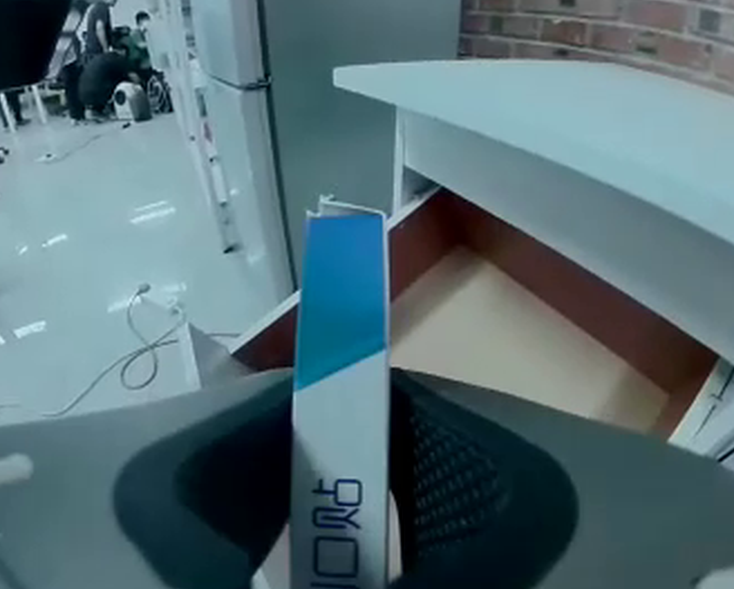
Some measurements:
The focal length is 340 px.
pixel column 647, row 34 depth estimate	14.8 inches
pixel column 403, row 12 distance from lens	21.0 inches
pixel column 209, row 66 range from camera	24.0 inches
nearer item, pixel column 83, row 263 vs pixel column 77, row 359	pixel column 77, row 359
